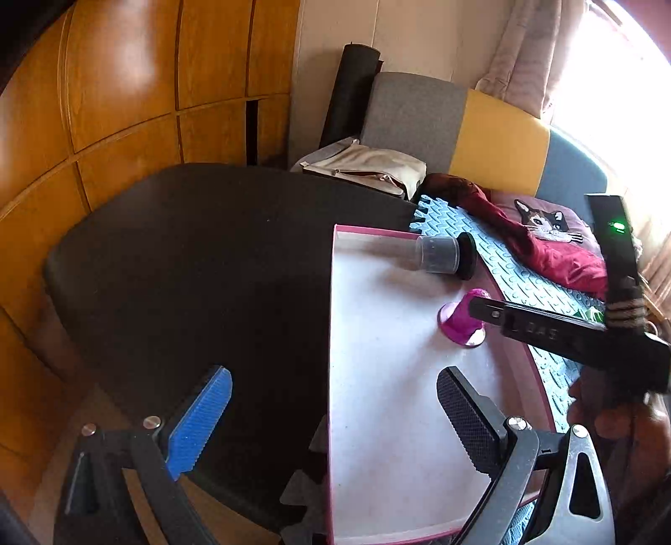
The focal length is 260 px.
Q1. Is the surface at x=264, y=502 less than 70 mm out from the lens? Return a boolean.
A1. False

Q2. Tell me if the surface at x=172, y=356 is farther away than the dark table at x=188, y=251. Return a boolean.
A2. False

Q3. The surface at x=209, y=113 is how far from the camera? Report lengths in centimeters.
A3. It's about 69.9 cm away.

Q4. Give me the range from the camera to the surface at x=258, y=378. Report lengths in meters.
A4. 0.198 m or so.

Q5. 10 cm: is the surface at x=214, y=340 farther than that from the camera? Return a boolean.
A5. True

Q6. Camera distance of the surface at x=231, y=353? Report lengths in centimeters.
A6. 21.2 cm or so.

